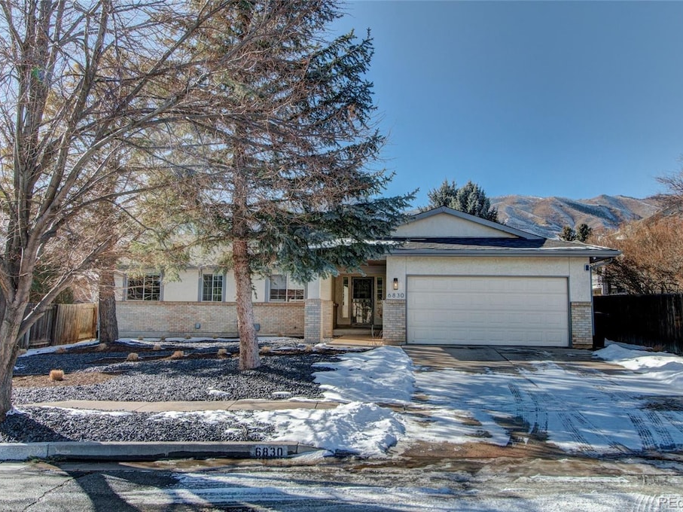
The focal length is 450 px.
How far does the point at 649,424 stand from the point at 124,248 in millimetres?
8526

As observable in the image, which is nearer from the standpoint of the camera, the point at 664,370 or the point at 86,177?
the point at 86,177

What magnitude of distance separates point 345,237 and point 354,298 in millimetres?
9846

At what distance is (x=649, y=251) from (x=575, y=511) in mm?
15792

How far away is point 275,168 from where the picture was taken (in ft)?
23.8

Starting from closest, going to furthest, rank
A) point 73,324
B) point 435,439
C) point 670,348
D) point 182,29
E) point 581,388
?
point 435,439
point 182,29
point 581,388
point 670,348
point 73,324

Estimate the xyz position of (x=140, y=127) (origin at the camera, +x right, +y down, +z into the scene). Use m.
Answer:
(-2.61, -1.67, 5.90)

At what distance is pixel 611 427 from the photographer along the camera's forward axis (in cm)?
564

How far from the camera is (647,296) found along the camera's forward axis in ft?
46.4

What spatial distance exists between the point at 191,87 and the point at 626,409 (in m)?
7.62

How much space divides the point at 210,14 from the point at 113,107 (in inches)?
67.8

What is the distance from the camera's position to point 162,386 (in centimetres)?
782

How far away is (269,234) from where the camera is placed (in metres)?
8.16

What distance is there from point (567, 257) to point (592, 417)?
26.8ft

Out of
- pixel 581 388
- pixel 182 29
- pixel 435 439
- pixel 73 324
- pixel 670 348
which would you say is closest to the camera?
pixel 435 439

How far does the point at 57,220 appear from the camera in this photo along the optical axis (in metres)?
5.81

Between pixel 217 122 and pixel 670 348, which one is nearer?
pixel 217 122

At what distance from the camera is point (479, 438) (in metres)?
5.29

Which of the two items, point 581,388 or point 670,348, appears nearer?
point 581,388

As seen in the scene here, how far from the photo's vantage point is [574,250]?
12.8 m

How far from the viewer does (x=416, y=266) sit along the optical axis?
13.8 meters

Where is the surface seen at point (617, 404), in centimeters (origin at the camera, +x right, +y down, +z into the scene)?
(418, 225, 672)

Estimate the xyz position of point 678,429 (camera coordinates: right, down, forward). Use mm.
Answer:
(4201, 2161, 5520)
